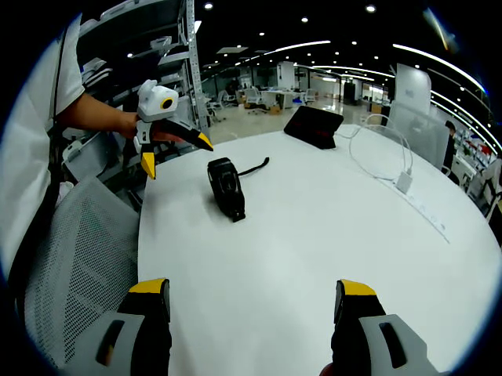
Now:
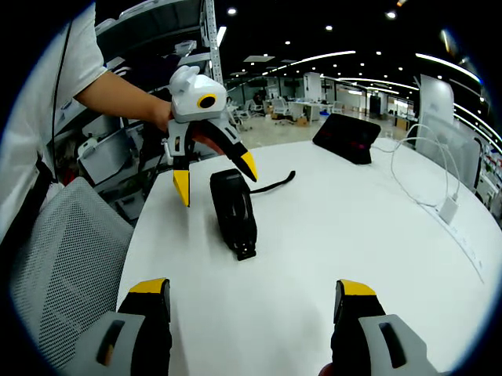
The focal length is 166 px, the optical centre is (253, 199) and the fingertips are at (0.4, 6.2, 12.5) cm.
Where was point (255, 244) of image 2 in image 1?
[244, 210]
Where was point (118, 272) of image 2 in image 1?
[133, 253]
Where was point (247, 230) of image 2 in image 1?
[238, 200]
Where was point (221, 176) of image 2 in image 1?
[216, 163]
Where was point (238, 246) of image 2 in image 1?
[232, 212]
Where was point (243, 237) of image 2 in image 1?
[235, 205]
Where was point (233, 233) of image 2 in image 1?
[228, 203]
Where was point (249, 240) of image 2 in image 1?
[239, 207]
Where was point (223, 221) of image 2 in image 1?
[220, 195]
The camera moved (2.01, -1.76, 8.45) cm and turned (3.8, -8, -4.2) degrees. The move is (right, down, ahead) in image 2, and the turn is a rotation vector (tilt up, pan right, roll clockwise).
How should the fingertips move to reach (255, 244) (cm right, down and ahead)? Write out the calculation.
Match in image 1: (244, 210)
Lens distortion: small
With the camera's turn undone = (244, 210) rotated by (-3.8, 8, 4.2) degrees = (266, 221)
Shift in y = 221 − 244 = -23 px
Pixels from centre = 221 − 199 = 22 px
Depth = (focal length × move down − pixels from centre × move ahead) / shift = (166 × (-1.76) − 22 × 8.45) / (-23) = (-292.16 − 185.9) / (-23) = -478.06 / (-23) = 20.8 cm
Right of the camera ≈ 0.3 cm
Down from the camera ≈ 5.8 cm
From the fingertips = (right, down, depth) − fingertips = (0.3, 5.8, 20.8) − (0.4, 6.2, 12.5) = (-0.1, -0.4, 8.3) cm
Between the fingers? no
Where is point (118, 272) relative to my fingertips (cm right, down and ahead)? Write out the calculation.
Match in image 1: (133, 253)
Lens distortion: too large to triangulate
Estimated depth ≈ 19.1 cm
Right of the camera ≈ -22.6 cm
Down from the camera ≈ 12.4 cm
From the fingertips = (right, down, depth) − fingertips = (-22.6, 12.4, 19.1) − (0.4, 6.2, 12.5) = (-23.0, 6.2, 6.6) cm
Between the fingers? no
